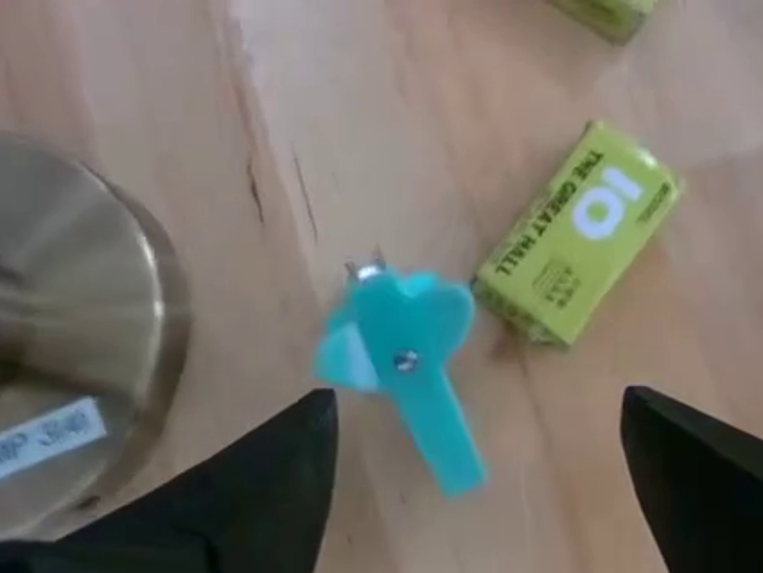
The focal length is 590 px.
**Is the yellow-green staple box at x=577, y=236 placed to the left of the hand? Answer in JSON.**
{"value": false}

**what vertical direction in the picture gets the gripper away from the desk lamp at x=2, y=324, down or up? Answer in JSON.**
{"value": "down"}

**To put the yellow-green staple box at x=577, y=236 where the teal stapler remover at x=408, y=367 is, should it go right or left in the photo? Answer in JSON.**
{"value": "left"}

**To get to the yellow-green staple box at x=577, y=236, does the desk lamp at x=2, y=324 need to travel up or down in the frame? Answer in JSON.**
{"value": "up"}

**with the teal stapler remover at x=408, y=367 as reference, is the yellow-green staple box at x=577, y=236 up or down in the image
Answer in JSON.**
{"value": "up"}

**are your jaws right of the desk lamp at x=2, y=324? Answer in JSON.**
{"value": true}

